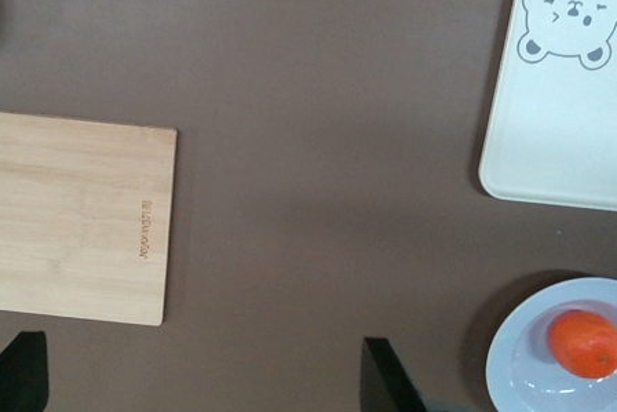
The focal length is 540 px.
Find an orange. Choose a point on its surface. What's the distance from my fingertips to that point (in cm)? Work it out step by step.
Where the fingertips would meet: pixel (205, 366), depth ≈ 16.4 cm
Orange: pixel (584, 341), depth ≈ 59.9 cm
Forward = object depth - fingertip depth = 59.9 - 16.4 = 43.5 cm
Right of the fingertips ≈ 40.3 cm
Down from the fingertips ≈ 13.8 cm
Straight-line distance = √(forward² + right² + down²) = √(43.5² + 40.3² + 13.8²) = 60.9 cm
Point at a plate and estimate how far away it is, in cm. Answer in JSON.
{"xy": [515, 378], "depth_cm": 65.8}
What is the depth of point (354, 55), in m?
0.586
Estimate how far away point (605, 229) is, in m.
0.629
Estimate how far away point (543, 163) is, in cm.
60.7
